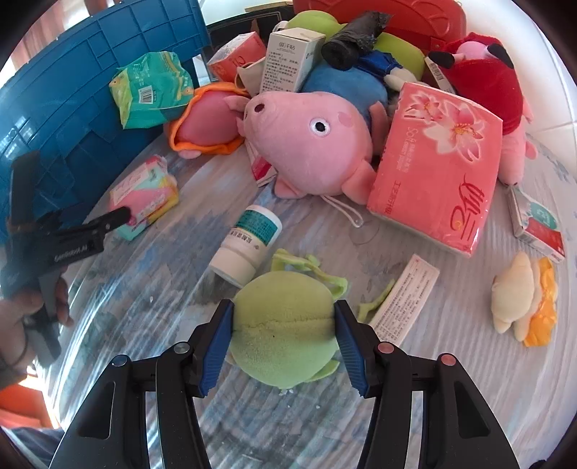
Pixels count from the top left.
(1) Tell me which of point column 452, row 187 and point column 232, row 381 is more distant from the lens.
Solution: Point column 232, row 381
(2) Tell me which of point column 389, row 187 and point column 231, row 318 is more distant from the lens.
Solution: Point column 389, row 187
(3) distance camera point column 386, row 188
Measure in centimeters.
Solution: 13.7 cm
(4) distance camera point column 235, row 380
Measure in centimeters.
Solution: 13.7 cm
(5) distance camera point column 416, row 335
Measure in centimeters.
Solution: 13.0 cm
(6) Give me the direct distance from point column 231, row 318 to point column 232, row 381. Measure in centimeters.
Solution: 6.8 cm
